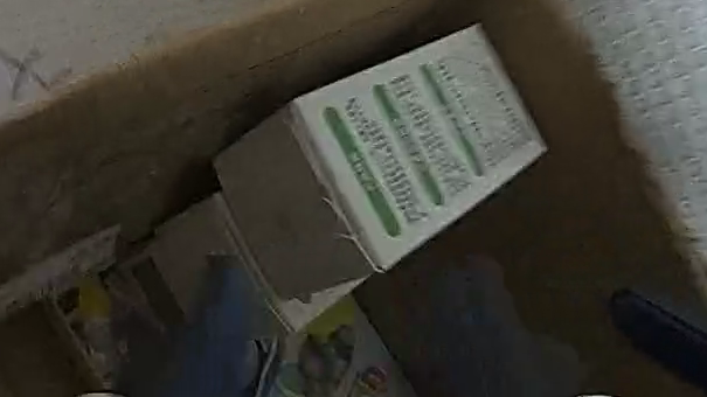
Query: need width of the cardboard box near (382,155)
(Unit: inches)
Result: Around 1.9 inches across.
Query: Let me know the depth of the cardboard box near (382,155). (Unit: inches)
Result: Close to 7.4 inches.
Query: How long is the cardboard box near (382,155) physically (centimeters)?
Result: Best guess, 9.9 centimeters.
